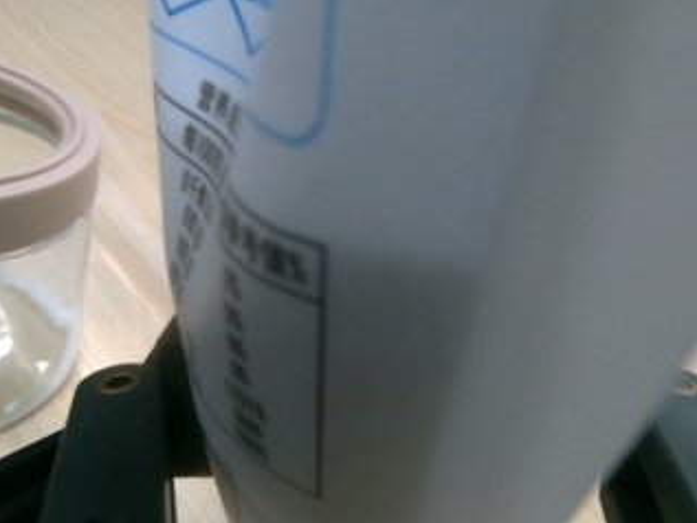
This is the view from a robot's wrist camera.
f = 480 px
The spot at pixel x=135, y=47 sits 0.442 m from the camera.
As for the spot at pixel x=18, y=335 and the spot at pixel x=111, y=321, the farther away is the spot at pixel x=111, y=321.
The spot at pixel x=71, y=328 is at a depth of 0.181 m.
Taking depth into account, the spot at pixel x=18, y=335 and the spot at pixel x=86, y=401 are 0.134 m apart.
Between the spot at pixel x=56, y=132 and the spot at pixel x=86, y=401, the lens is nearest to the spot at pixel x=86, y=401.
